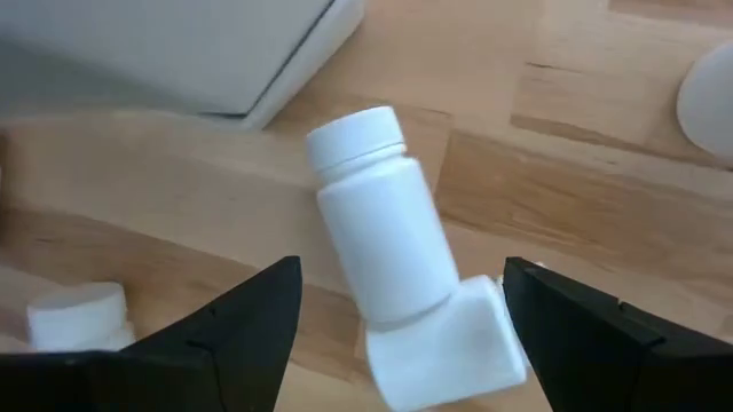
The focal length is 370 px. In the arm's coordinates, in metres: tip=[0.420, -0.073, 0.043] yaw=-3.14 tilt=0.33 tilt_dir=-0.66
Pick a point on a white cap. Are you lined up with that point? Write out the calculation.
White cap: pixel (364, 132)
Spot straight below the gripper: (418, 252)
Error right in the picture ≈ -0.019 m
Error up in the picture ≈ 0.041 m
Picture right, in the arm's axes = (cos(yaw), sin(yaw)) = (cos(-3.14), sin(-3.14)) = (-1.000, -0.002)
Picture up, in the arm's axes = (-sin(yaw), cos(yaw)) = (0.002, -1.000)
Move = error right × picture right + error up × picture up = -0.019 × (-1.000, -0.002) + 0.041 × (0.002, -1.000) = (0.019, -0.041) m
Target = tip + move = (0.420, -0.073) + (0.019, -0.041) = (0.439, -0.114) m
Length of the move = √(0.019² + (-0.041)²) = 0.045 m
Lined up (within 0.02 m)? 0.045 ≥ 0.02, so no
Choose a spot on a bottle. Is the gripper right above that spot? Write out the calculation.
Bottle: pixel (443, 349)
Spot straight below the gripper: (418, 252)
Error right in the picture ≈ 0.010 m
Error up in the picture ≈ -0.033 m
Picture right, in the arm's axes = (cos(yaw), sin(yaw)) = (cos(-3.14), sin(-3.14)) = (-1.000, -0.002)
Picture up, in the arm's axes = (-sin(yaw), cos(yaw)) = (0.002, -1.000)
Move = error right × picture right + error up × picture up = 0.010 × (-1.000, -0.002) + (-0.033) × (0.002, -1.000) = (-0.010, 0.033) m
Target = tip + move = (0.420, -0.073) + (-0.010, 0.033) = (0.410, -0.040) m
Length of the move = √((-0.010)² + 0.033²) = 0.034 m
Lined up (within 0.02 m)? 0.034 ≥ 0.02, so no
